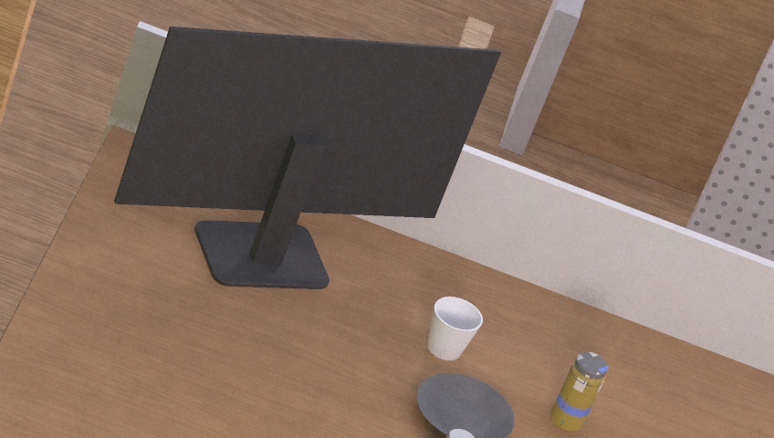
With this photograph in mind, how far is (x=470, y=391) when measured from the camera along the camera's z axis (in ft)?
16.611

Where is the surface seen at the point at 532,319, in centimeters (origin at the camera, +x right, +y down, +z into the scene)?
(26.2, 18.1, 529.7)

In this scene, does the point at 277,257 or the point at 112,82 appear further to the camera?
the point at 112,82

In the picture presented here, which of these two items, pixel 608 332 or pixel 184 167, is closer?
pixel 184 167

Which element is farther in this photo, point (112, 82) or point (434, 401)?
point (112, 82)

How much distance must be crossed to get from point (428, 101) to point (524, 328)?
47.8 cm

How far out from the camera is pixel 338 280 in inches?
205.24

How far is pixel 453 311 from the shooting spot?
5150 millimetres

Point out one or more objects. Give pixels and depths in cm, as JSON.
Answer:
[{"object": "jar", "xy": [579, 391], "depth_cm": 501.9}, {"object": "cup", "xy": [453, 327], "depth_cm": 507.2}]

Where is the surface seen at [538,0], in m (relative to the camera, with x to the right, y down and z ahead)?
(0.384, -0.555, 7.481)

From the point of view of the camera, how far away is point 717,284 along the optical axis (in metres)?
5.305

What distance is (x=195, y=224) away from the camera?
17.059 feet

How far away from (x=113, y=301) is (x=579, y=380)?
80.1 centimetres

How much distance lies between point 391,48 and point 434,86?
129 millimetres

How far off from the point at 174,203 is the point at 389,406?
50.7 centimetres

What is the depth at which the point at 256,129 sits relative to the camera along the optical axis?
16.379 ft

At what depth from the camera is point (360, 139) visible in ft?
16.664

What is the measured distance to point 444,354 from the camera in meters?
5.119
